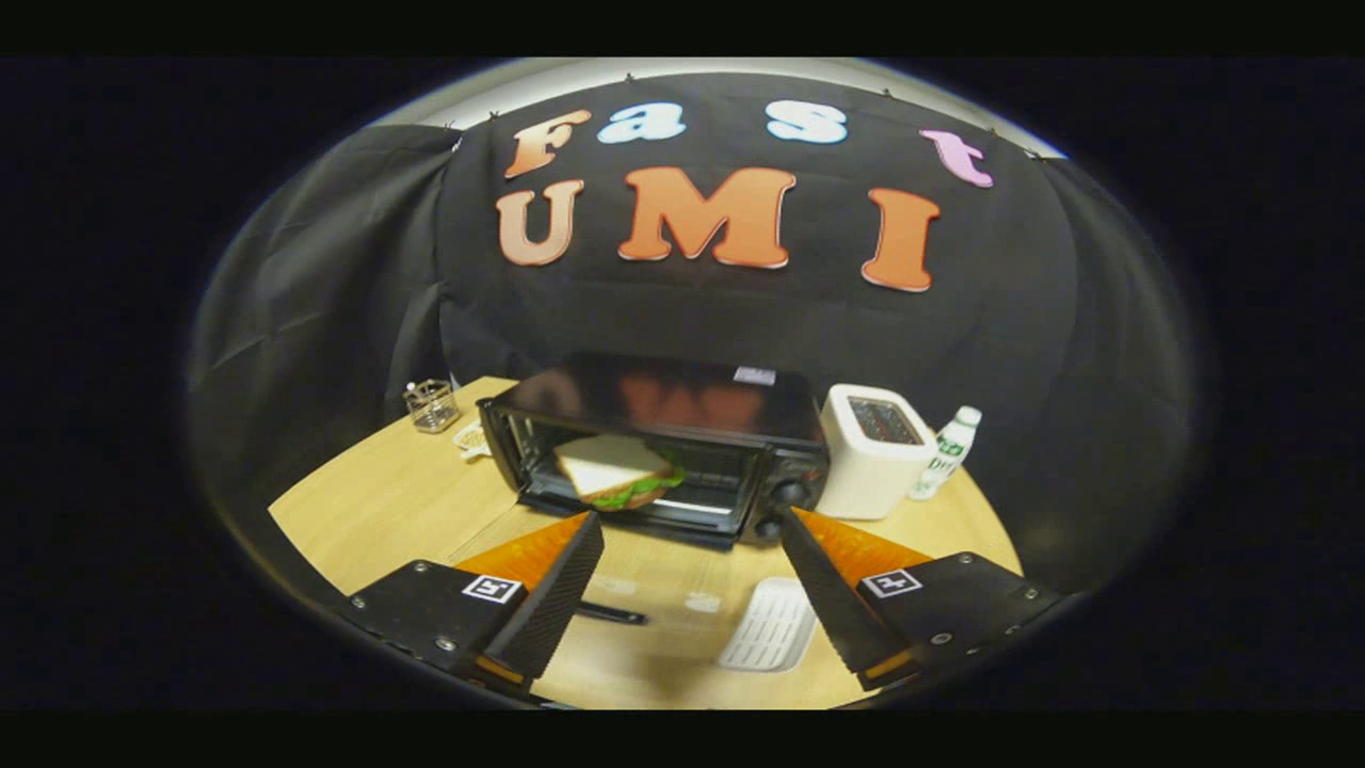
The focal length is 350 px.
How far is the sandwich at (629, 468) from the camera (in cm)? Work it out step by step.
Physical span ≈ 11.2 cm
Edge pixels: (571, 481), (666, 461)
Apparent span = sqrt((666 - 571)^2 + (481 - 461)^2) = 97 px
Depth = focal length * physical span / apparent span = 350 * 11.2 / 97 = 40.4 cm
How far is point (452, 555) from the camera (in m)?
0.346
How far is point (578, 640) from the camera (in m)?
0.251
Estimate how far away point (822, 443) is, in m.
0.301
